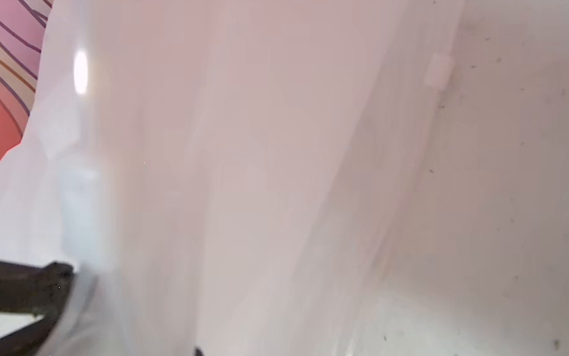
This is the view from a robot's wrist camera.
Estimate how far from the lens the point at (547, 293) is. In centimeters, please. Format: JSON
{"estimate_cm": 15.6}
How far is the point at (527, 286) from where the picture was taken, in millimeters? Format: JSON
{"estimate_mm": 159}
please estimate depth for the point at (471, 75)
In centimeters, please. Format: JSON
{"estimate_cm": 17.5}
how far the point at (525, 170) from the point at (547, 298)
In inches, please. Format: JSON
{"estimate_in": 1.4}
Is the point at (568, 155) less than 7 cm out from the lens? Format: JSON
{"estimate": false}
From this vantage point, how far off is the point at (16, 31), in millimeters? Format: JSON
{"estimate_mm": 456}
